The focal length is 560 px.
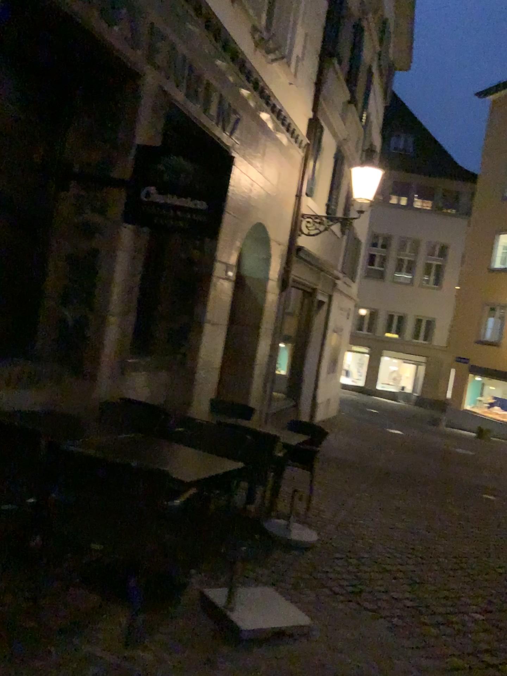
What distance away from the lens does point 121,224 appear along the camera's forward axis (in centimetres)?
446

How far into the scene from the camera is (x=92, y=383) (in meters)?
4.39

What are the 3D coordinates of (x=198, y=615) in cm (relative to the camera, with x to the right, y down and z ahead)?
(-27, 142, 278)

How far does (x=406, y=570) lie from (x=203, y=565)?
1.51 metres

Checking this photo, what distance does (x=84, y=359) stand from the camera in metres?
4.45

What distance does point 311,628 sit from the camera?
9.38 ft

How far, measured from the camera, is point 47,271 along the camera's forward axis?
174 inches

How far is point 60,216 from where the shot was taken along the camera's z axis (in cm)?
443

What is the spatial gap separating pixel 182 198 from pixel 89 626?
2769mm

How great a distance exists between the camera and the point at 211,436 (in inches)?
165

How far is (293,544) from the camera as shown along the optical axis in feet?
13.6

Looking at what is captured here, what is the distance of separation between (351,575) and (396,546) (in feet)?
3.06

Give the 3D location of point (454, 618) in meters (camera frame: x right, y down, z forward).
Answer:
(1.18, 1.69, 3.28)

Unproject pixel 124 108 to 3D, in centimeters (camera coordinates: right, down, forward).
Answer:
(-100, -173, 434)

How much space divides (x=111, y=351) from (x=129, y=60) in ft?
7.16

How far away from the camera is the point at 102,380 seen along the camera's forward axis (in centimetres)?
445
